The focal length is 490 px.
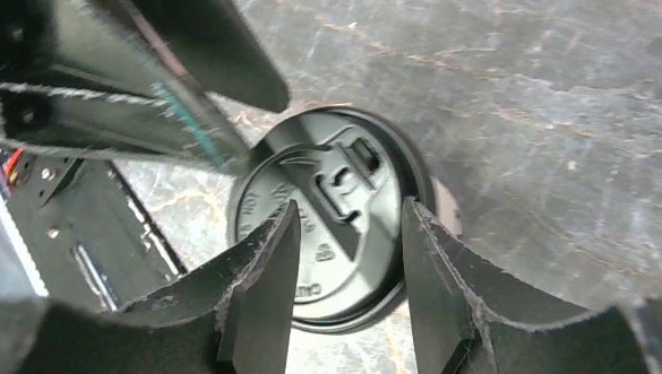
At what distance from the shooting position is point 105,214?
417 mm

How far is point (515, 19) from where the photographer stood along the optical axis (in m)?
0.277

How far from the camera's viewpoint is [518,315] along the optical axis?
6.6 cm

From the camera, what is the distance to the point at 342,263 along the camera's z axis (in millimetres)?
176

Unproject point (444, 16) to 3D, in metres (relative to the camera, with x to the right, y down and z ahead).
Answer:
(0.071, -0.107, 0.298)

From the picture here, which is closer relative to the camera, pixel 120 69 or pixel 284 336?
pixel 284 336

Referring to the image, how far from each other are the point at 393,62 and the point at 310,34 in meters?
0.071

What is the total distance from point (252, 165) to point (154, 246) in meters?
0.221

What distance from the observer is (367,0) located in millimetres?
327

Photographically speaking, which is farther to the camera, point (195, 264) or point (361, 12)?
point (195, 264)

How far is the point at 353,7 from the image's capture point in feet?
1.086

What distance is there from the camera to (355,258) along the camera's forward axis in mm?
174

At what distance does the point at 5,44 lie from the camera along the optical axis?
148 millimetres

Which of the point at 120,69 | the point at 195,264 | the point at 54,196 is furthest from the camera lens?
the point at 54,196

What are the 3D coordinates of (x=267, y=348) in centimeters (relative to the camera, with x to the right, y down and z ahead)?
(-1.2, 3.1, 9.6)

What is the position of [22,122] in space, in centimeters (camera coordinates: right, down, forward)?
(-10.3, -2.2, 16.6)

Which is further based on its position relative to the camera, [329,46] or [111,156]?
[329,46]

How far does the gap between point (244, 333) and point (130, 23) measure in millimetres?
112

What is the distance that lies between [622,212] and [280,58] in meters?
0.243

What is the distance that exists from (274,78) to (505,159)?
0.140 metres

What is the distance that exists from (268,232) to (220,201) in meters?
0.256

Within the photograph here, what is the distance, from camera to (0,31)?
5.69 inches

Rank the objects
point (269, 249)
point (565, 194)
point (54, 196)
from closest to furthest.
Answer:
point (269, 249) → point (565, 194) → point (54, 196)
